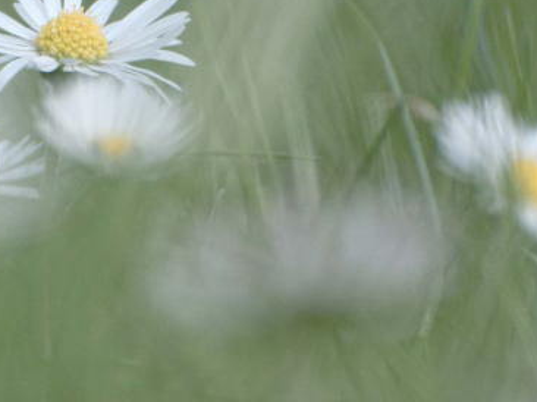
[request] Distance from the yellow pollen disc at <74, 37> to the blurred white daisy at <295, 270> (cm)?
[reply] The distance is about 3.9 cm.
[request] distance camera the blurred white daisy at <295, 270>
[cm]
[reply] Somewhere near 13.3 cm.
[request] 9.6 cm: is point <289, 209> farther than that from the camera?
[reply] yep
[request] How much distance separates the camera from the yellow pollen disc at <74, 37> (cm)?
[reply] About 16.0 cm from the camera.
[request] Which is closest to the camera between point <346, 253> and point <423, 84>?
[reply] The closer one is point <346, 253>.
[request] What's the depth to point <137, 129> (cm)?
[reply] Looks like 15.1 cm.
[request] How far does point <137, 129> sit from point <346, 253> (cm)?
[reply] Best guess: 2.6 cm.
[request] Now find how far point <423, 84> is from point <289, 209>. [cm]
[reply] Close to 3.7 cm.
